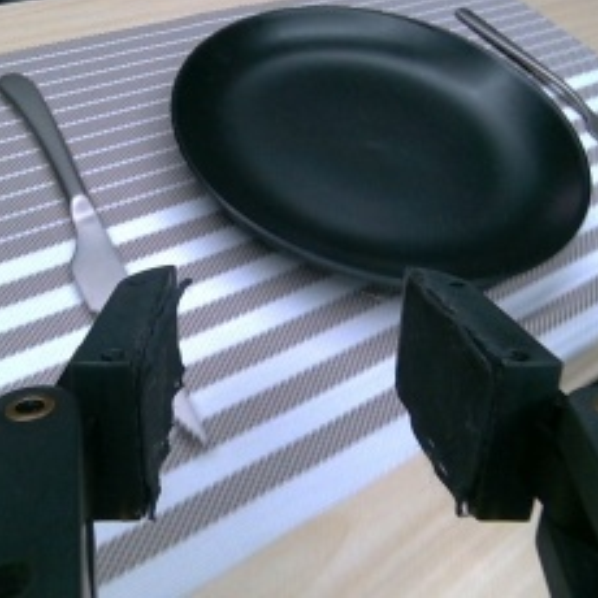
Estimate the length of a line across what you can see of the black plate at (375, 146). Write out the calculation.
True span ~ 20.4 cm
Edge pixels: (178, 79), (583, 214)
Span in pixels = sqrt((583 - 178)**2 + (214 - 79)**2) = 427 px
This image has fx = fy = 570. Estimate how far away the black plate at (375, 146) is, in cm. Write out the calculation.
Depth = focal length * true span / span in pixels = 570 * 20.4 / 427 = 27.2 cm
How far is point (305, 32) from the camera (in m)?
0.332
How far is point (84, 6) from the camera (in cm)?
36.4
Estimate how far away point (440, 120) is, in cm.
31.8
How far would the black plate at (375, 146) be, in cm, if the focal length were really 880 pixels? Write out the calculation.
Depth = focal length * true span / span in pixels = 880 * 20.4 / 427 = 42.0 cm
